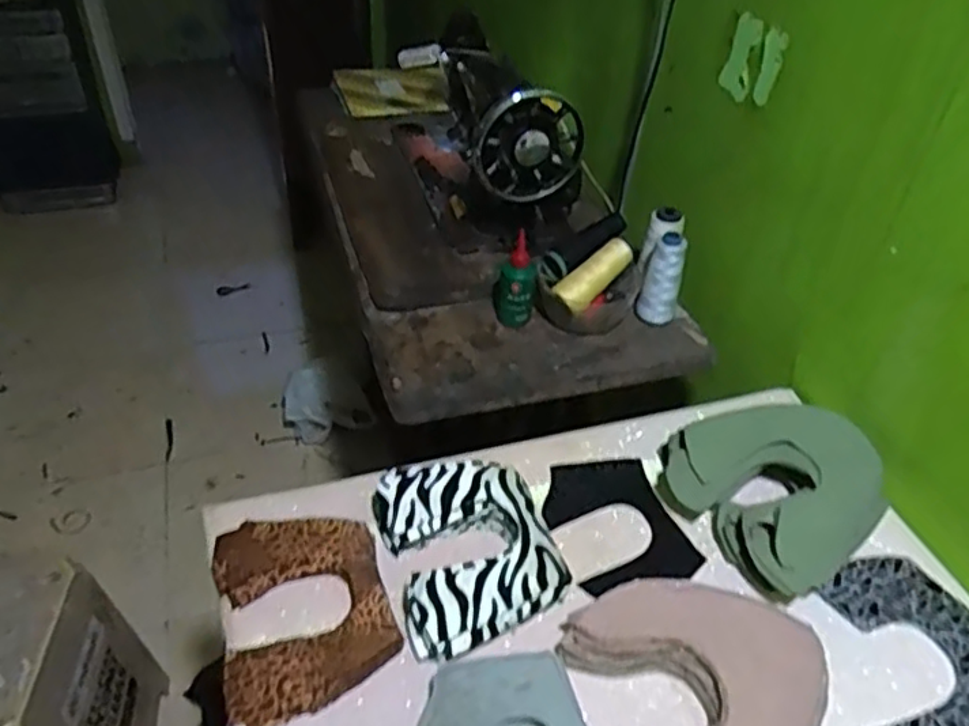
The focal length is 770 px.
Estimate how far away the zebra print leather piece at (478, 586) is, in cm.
65.0
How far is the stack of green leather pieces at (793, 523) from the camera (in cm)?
69.9
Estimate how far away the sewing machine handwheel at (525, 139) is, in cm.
90.9
